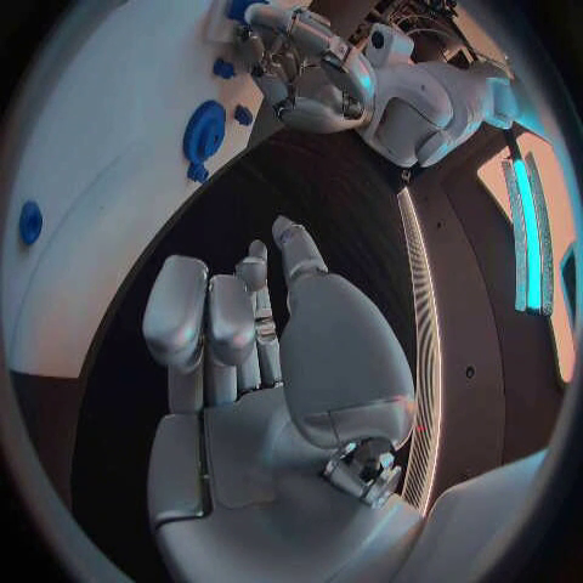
Q: So how far away from us is the point at (x=220, y=132) in this picture? In m, please.
A: Maybe 0.147 m.
Q: Does the point at (x=381, y=175) appear deeper in the image than the point at (x=326, y=174)?
A: yes
Q: So how far is the point at (x=403, y=316) from the point at (x=406, y=345)? In m, please.
A: Straight line: 0.205 m.
Q: Can you tell if the point at (x=152, y=218) is closer to the camera than the point at (x=186, y=185)?
A: yes
Q: Measure how far the point at (x=152, y=218) and the point at (x=186, y=185) are from each other. In m, please.
A: They're about 0.061 m apart.
